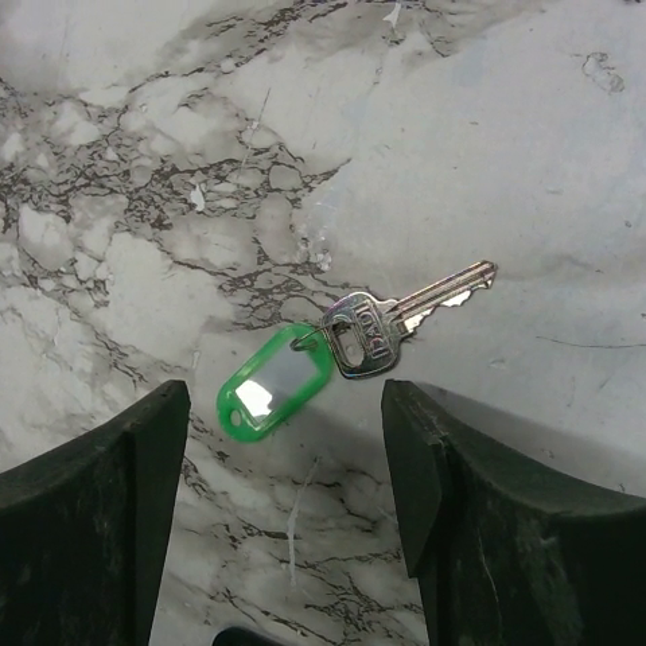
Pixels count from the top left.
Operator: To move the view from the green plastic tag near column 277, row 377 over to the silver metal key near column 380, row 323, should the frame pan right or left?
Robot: right
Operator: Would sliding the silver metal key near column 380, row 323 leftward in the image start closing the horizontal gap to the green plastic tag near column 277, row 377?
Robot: yes
